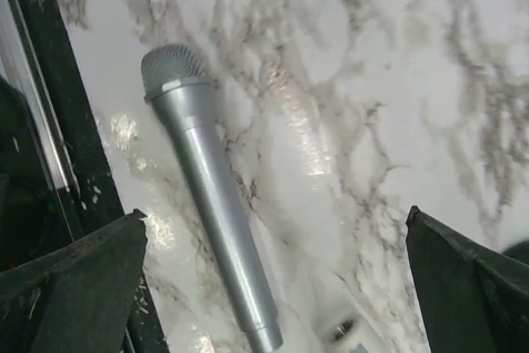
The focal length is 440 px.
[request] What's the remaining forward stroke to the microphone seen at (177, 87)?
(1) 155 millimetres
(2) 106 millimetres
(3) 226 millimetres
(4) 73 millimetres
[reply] 1
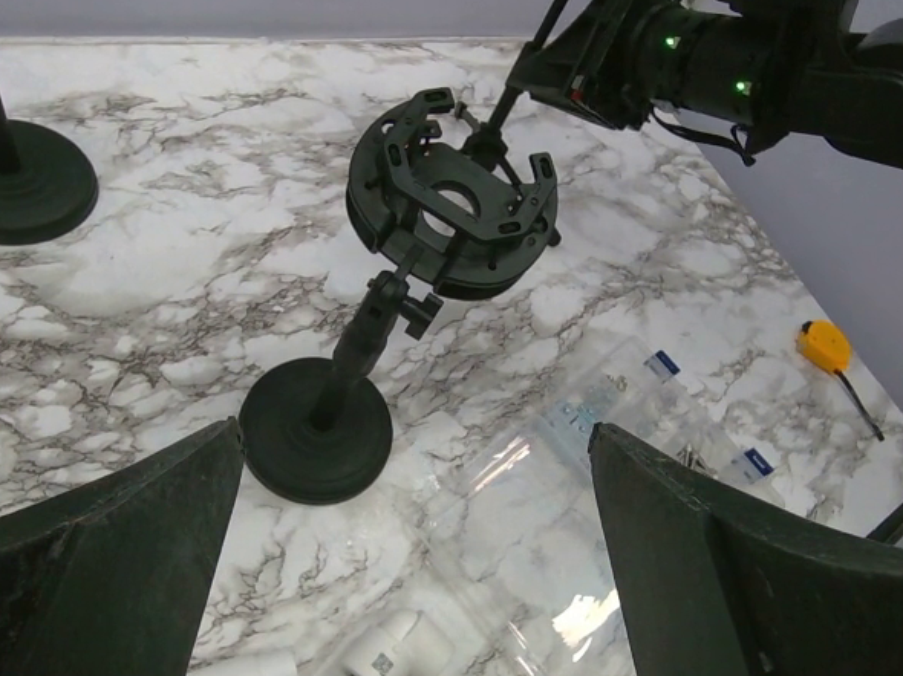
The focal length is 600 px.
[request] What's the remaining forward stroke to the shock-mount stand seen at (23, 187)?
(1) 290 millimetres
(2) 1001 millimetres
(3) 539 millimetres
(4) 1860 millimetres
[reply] 1
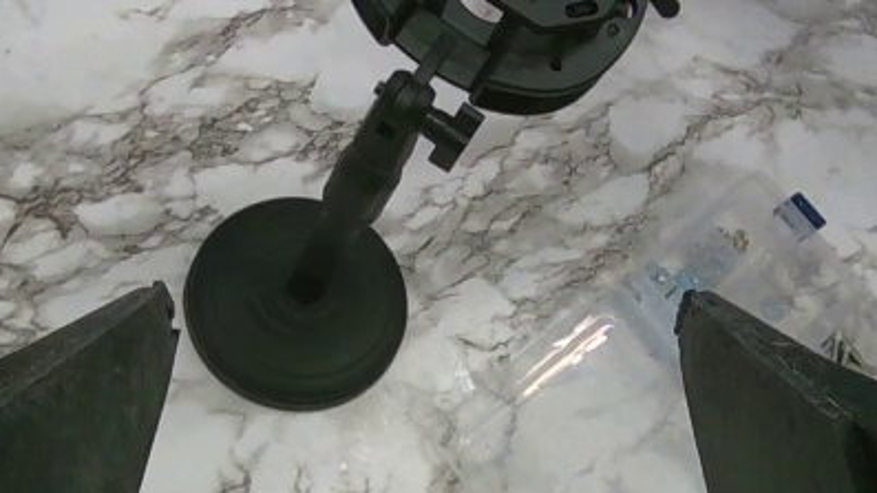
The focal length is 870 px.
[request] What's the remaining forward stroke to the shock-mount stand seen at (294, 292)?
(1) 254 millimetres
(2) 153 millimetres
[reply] 2
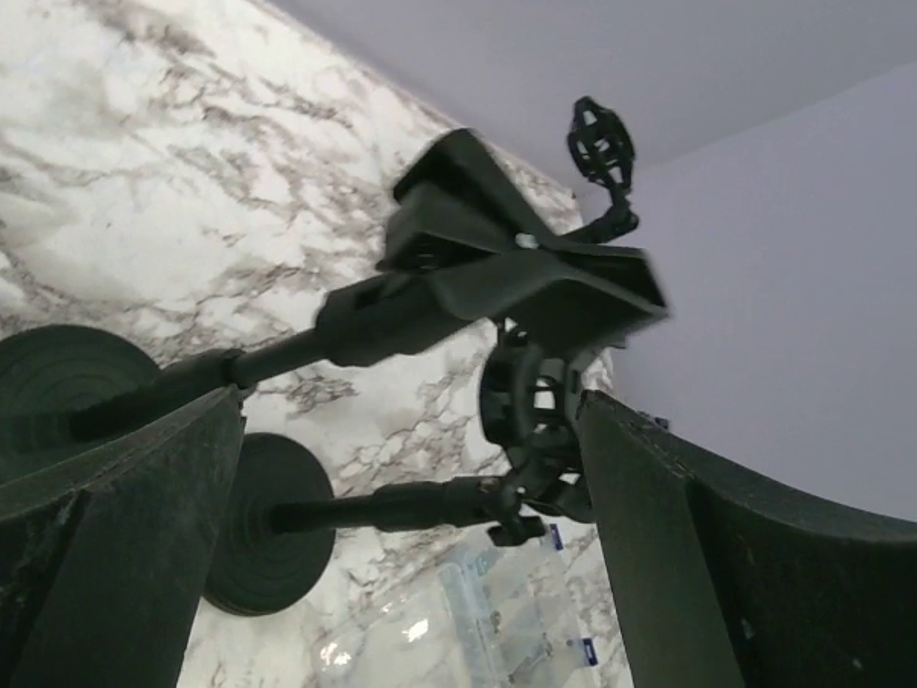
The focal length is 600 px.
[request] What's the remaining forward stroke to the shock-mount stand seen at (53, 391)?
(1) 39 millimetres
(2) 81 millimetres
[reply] 2
